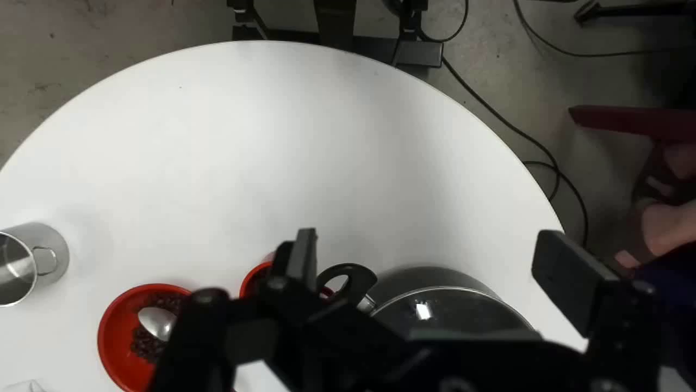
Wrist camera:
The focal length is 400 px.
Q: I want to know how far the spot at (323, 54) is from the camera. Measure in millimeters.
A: 509mm.
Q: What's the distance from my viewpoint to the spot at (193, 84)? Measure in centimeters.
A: 51.6cm.
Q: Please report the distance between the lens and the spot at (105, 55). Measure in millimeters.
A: 1245mm.
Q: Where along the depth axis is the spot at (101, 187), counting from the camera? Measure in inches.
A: 21.2in.
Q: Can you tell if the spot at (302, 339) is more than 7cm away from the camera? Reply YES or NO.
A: YES.
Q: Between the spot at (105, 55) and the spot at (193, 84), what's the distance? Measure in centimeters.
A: 96.4cm.
